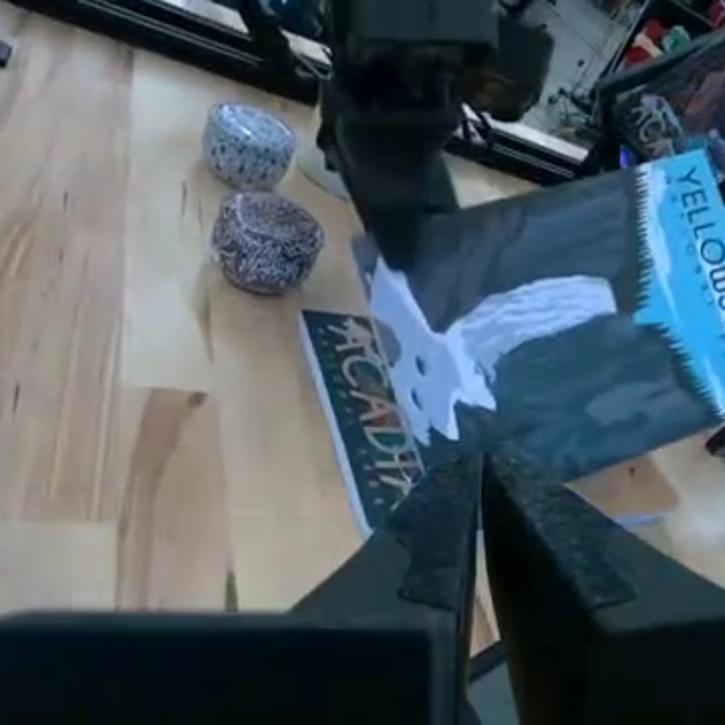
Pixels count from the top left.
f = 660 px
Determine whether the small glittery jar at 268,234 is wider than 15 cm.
No.

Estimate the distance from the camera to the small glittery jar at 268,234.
36.4 cm.

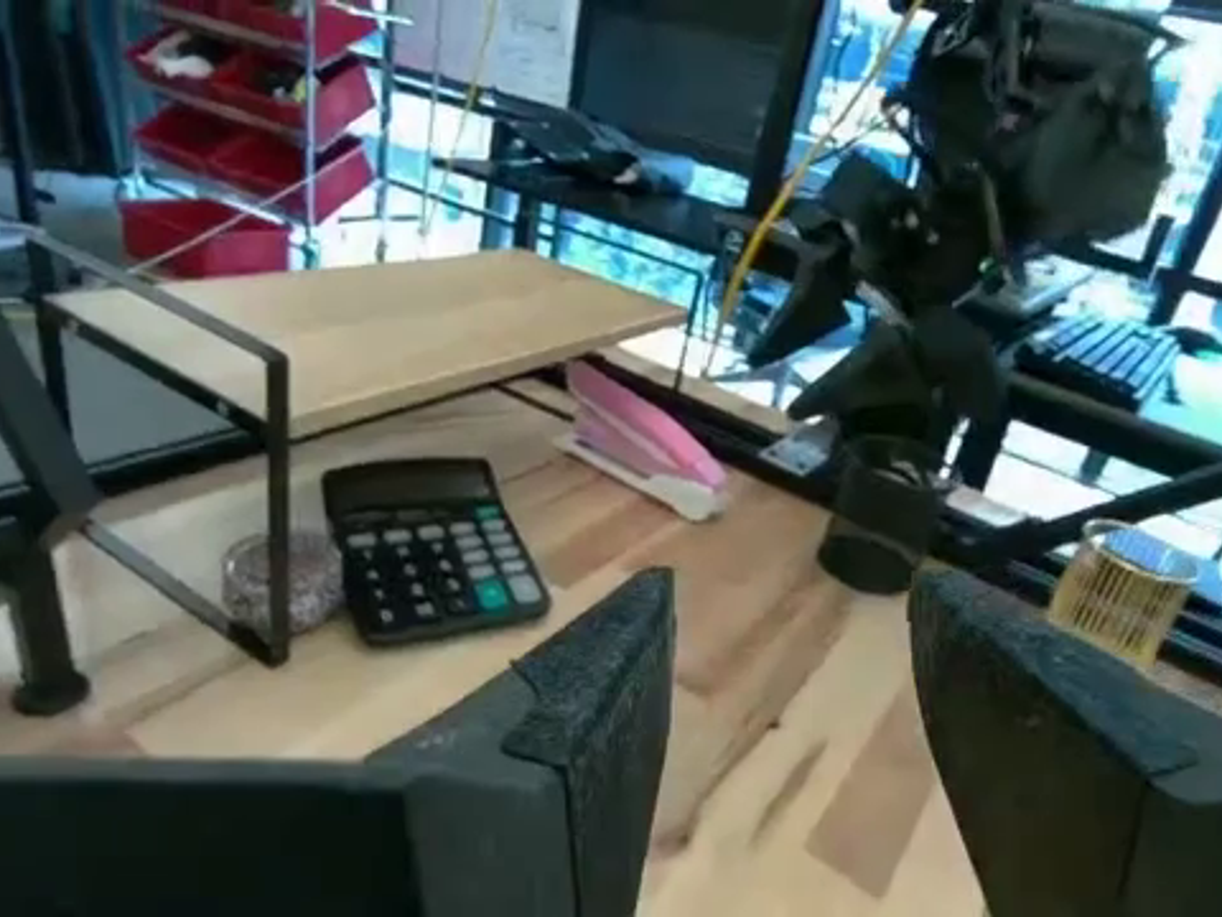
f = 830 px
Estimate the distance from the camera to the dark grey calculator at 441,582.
51.9 cm.

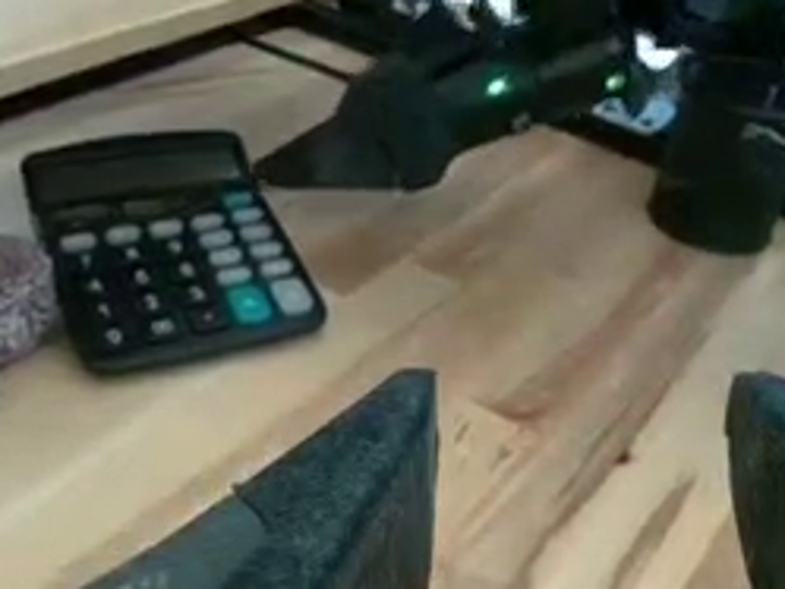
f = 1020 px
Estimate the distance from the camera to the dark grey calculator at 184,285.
49.8 cm.

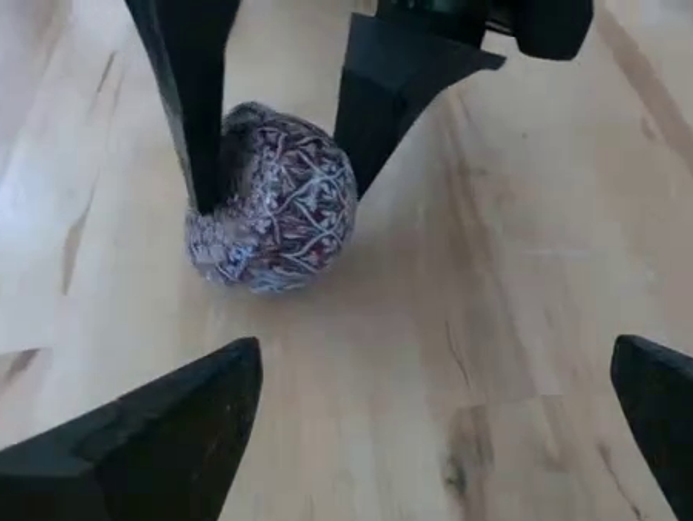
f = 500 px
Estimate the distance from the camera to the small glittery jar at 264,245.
14.5 cm.

